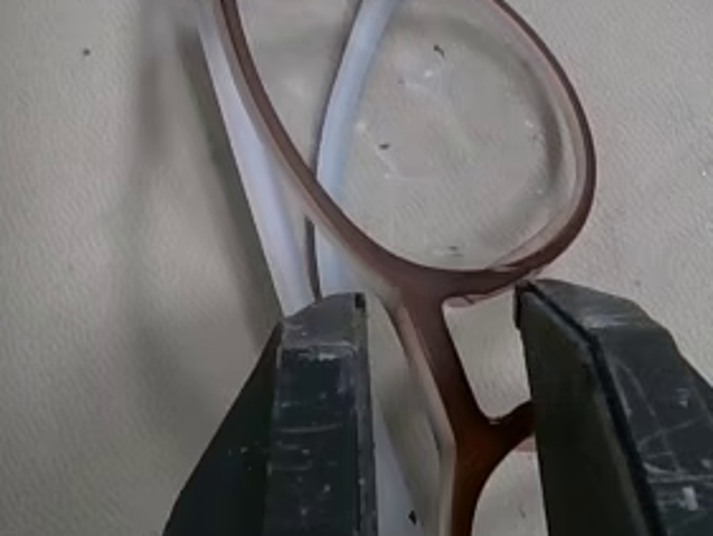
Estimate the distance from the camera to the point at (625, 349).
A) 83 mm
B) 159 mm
A
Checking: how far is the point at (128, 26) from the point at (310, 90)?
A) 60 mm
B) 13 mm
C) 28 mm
C
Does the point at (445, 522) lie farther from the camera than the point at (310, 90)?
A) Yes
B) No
B
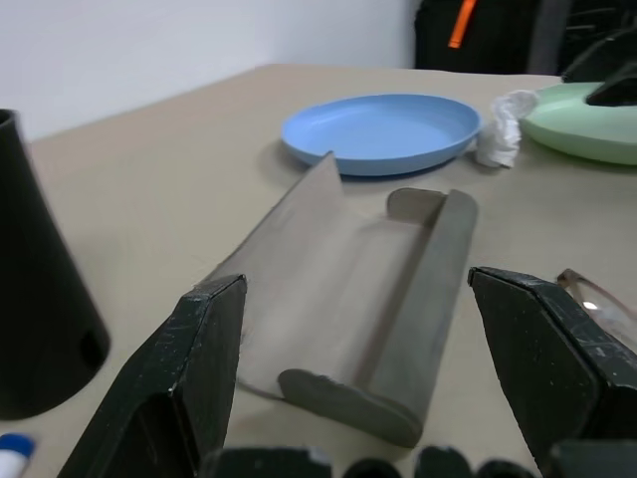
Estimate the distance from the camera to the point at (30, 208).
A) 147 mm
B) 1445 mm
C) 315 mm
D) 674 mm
A
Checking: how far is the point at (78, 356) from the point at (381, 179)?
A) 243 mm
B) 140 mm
A
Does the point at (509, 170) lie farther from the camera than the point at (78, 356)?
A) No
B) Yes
B
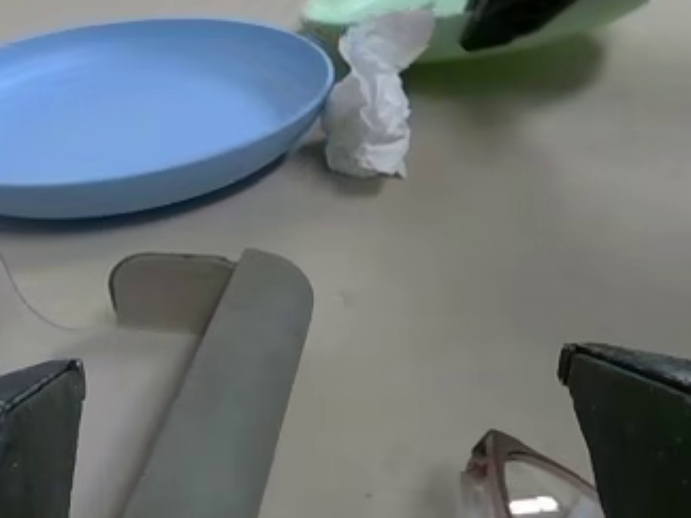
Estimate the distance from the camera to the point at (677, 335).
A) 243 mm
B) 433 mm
A
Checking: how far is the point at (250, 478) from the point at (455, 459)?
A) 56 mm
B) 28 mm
A
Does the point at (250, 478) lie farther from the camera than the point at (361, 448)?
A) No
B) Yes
A
